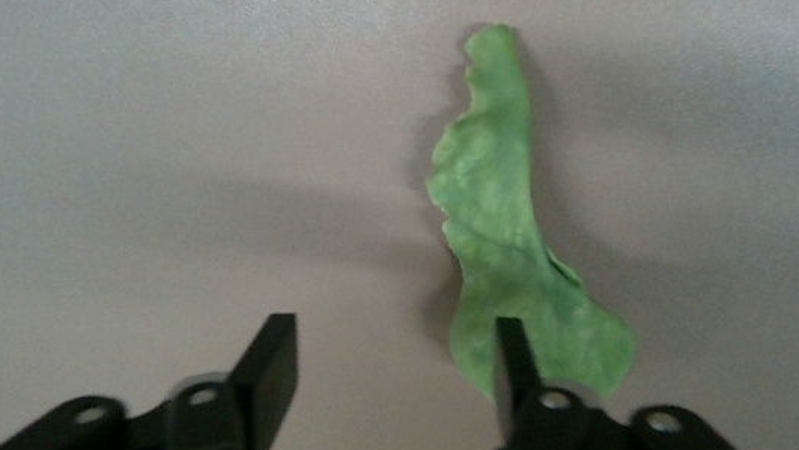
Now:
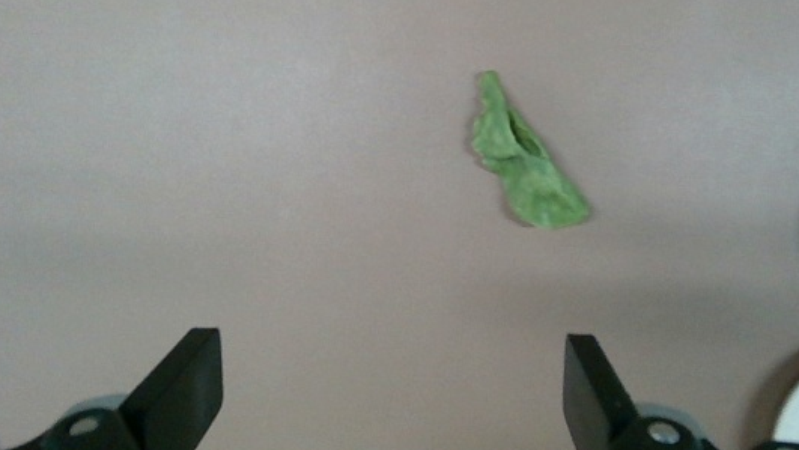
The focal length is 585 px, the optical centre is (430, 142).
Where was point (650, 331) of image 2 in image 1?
out of view
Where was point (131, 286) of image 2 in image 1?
out of view
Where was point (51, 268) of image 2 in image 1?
out of view
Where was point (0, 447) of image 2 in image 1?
on the gripper
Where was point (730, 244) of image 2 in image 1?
out of view
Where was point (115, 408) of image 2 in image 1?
on the gripper
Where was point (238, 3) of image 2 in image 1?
out of view
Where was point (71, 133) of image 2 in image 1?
out of view
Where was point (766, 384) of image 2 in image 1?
out of view
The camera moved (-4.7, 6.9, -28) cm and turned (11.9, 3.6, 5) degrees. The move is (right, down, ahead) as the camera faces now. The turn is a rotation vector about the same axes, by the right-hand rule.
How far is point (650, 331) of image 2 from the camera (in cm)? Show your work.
Match in image 1: out of view, so can't triangulate
Estimated depth ≈ 49.3 cm
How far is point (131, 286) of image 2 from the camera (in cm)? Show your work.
Match in image 1: out of view, so can't triangulate
Estimated depth ≈ 50.5 cm
